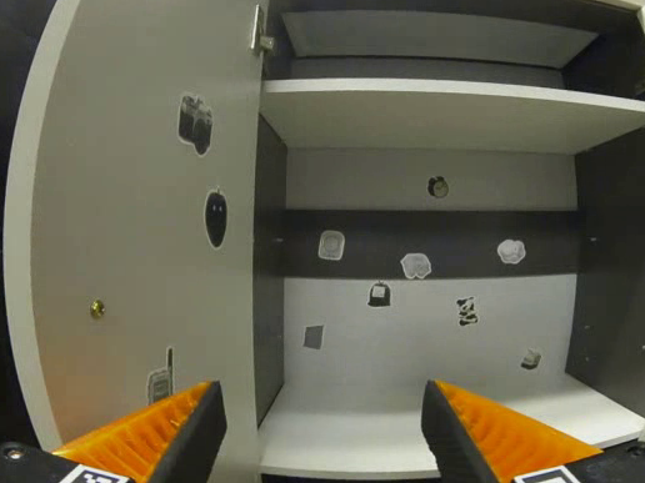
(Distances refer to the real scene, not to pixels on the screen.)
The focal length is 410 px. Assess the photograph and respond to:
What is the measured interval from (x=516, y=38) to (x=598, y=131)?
8.61 inches

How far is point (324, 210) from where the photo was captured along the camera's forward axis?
588mm

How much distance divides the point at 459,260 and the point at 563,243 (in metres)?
0.186

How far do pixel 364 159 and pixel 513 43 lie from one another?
0.336m

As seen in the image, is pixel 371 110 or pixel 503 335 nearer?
pixel 371 110

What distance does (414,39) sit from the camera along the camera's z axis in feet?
1.775

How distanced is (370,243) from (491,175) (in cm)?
22.7

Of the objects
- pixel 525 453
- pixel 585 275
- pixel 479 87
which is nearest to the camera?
pixel 525 453

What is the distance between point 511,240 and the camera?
22.79 inches

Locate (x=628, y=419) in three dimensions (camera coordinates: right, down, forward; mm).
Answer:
(365, 259, 331)

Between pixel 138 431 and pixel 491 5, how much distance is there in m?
0.586

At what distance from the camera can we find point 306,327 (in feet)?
1.975

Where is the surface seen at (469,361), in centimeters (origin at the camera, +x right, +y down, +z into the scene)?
(23.7, 22.6, 59.5)

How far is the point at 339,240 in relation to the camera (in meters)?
0.591

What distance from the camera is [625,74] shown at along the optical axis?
15.48 inches

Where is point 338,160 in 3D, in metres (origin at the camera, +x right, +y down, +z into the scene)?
(0.023, -0.137, 0.584)

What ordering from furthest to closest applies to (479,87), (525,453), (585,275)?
(585,275), (479,87), (525,453)

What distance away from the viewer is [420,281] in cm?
59.0

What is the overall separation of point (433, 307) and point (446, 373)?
13.3cm

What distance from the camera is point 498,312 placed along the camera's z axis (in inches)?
23.13

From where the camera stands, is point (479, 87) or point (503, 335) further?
point (503, 335)

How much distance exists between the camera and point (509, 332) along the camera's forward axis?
58.7cm

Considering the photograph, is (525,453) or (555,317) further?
(555,317)
